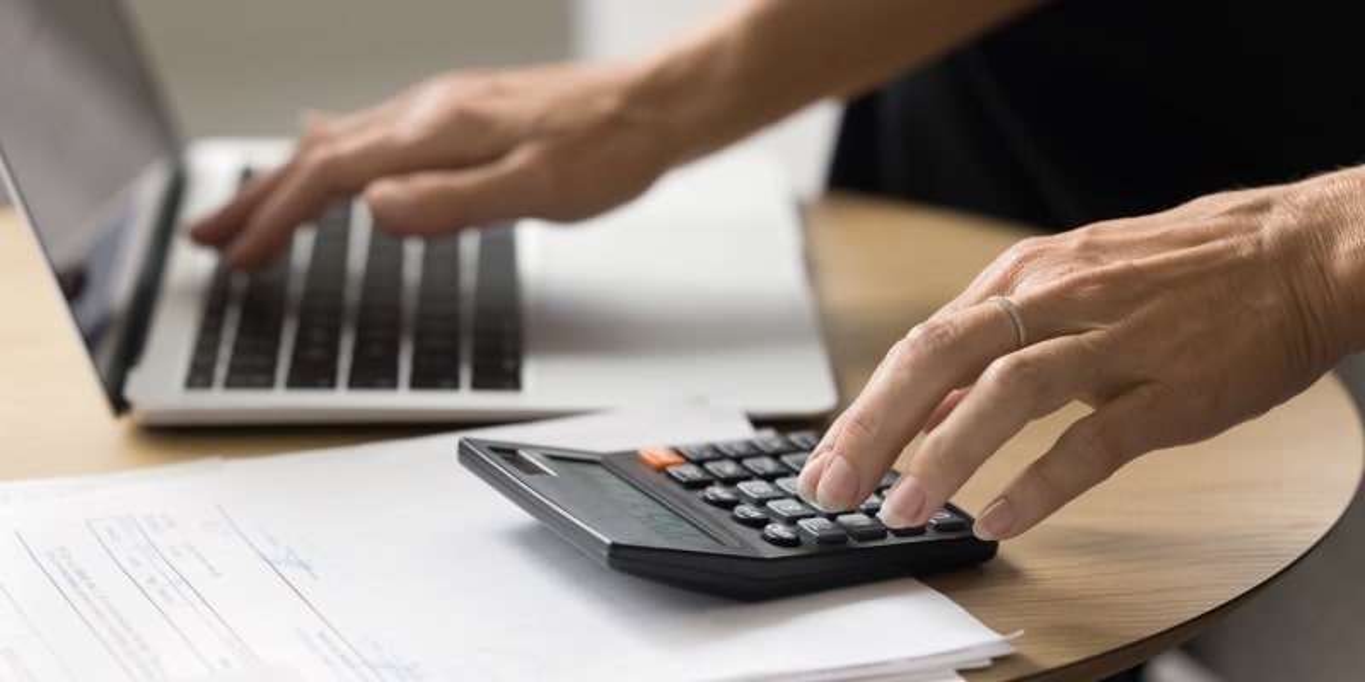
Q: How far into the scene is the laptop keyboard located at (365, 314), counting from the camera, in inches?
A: 36.5 in
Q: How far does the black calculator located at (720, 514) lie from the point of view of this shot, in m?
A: 0.760 m
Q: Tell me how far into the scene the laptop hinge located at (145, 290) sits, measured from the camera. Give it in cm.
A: 94.6 cm
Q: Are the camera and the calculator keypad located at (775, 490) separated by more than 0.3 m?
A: yes
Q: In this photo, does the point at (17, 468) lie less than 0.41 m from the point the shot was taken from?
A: no
